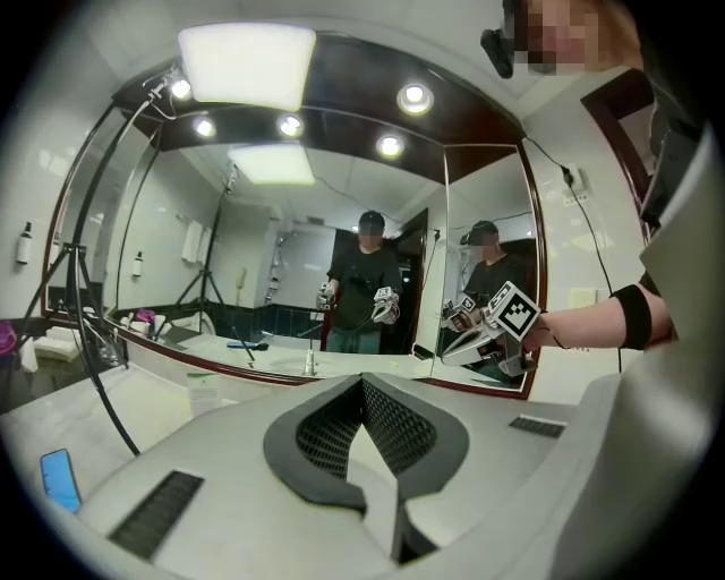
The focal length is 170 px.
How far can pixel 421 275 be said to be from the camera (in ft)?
4.12

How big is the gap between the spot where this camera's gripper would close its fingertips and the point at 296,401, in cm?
5.4

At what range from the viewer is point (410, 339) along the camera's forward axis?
1282 mm

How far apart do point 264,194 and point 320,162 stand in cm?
90.2

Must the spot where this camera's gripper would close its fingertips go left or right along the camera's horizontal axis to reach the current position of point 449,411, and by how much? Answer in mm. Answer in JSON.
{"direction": "right", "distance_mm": 31}

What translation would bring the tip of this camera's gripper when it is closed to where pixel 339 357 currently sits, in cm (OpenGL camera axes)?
(-13.2, -39.7, -93.2)

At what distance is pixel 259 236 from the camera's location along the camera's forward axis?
68.84 inches

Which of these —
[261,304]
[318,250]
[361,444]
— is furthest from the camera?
[318,250]

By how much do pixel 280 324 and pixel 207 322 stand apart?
3.947 ft

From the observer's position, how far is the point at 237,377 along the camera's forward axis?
0.43 m

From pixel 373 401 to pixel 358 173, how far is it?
1517 mm

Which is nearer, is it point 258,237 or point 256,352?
point 256,352

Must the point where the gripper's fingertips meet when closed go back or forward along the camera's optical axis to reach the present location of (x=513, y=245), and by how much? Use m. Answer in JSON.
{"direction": "forward", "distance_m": 0.499}

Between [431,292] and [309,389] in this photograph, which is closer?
[309,389]

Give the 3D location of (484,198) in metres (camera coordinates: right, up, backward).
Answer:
(0.684, 0.482, -0.747)

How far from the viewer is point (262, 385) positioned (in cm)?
44.8

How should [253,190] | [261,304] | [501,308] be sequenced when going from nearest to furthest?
[501,308] < [253,190] < [261,304]

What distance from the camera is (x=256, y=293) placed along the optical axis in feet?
5.81

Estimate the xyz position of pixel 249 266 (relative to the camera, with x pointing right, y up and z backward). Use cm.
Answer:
(-121.1, 22.6, -171.3)

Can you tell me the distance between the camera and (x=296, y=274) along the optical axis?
2443 mm

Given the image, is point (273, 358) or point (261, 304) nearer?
point (273, 358)

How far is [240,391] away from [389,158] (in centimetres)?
122.5

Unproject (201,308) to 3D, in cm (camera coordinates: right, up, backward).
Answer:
(-89.3, -12.3, -76.4)

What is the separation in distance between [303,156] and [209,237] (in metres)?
1.45

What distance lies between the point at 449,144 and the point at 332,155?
0.81 metres

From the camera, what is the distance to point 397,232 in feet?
6.05

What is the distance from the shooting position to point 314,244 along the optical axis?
8.140 feet
